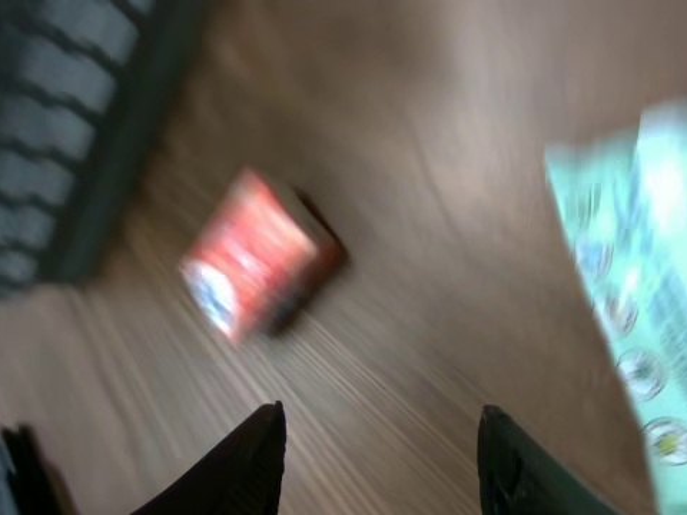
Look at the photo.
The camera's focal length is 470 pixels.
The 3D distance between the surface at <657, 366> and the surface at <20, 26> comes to 34 cm.
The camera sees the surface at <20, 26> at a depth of 27 cm.
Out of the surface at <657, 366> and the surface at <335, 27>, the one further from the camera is the surface at <335, 27>.
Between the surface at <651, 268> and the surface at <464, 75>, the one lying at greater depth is the surface at <464, 75>.
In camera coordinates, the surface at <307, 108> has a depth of 26 cm.
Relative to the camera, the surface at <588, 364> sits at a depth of 16 cm.
